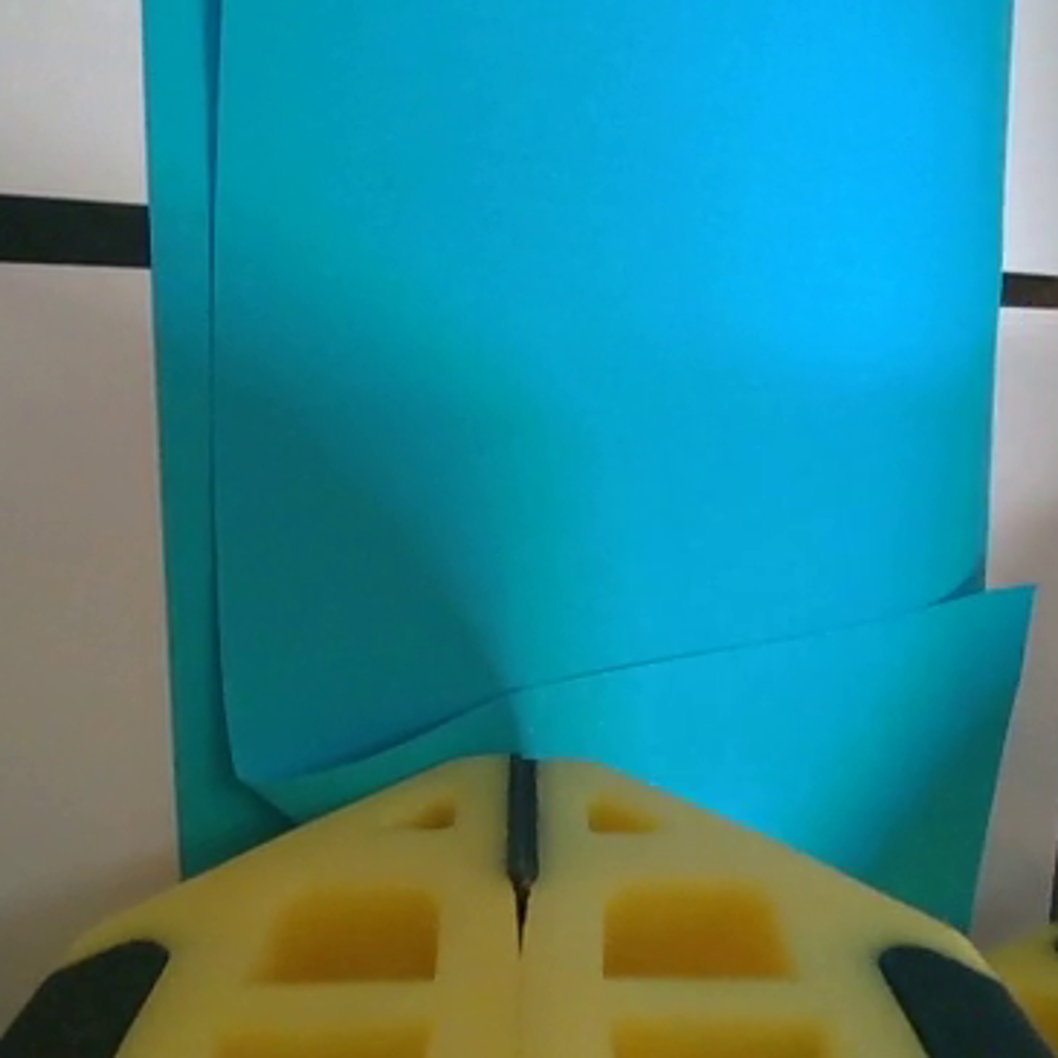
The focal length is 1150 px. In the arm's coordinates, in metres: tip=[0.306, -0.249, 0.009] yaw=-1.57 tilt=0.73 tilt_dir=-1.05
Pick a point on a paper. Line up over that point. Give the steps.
Paper: at (598, 186)
Going straight down, the gripper lands at: (501, 802)
Offset right in the image ≈ 0.008 m
Offset up in the image ≈ 0.051 m
Image right, in the arm's axes = (cos(yaw), sin(yaw)) = (cos(-1.57), sin(-1.57)) = (0.001, -1.000)
Image up, in the arm's axes = (-sin(yaw), cos(yaw)) = (1.000, 0.001)
Move = offset right × image right + offset up × image up = 0.008 × (0.001, -1.000) + 0.051 × (1.000, 0.001) = (0.051, -0.008) m
Target = tip + move = (0.306, -0.249) + (0.051, -0.008) = (0.357, -0.257) m
Length of the move = √(0.051² + (-0.008)²) = 0.052 m
Lined up to begin with (within 0.02 m)? 0.052 ≥ 0.02, so no
